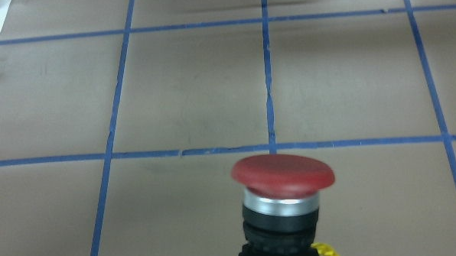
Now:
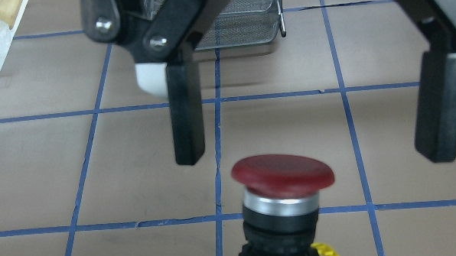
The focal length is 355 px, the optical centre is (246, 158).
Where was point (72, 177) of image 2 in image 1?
[104, 101]
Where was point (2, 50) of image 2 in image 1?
out of view
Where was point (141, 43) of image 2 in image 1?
moved
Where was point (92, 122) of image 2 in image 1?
[124, 43]
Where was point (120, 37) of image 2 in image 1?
moved
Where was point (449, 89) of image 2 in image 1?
moved
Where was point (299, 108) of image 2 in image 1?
[360, 30]
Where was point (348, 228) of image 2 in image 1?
[421, 160]
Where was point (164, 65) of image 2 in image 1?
moved
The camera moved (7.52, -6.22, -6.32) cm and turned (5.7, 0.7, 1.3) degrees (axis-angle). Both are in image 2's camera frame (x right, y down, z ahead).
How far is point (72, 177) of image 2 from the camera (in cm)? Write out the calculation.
Match in image 1: (104, 101)
Lens distortion: small
Corrected for the turn = (104, 101) rotated by (-5.7, -0.7, -1.3) degrees = (100, 140)
Parallax in y = 140 − 177 = -37 px
Pixels from centre = 140 − 158 = -18 px
Depth = (focal length × move down − pixels from centre × move ahead) ÷ parallax = (355 × (-6.22) − (-18) × (-6.32)) ÷ (-37) = (-2208.1 − 113.76) ÷ (-37) = -2321.86 ÷ (-37) = 62.8 cm
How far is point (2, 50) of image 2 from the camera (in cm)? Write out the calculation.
Match in image 1: out of view, so can't triangulate
Depth by eye ≈ 79.4 cm
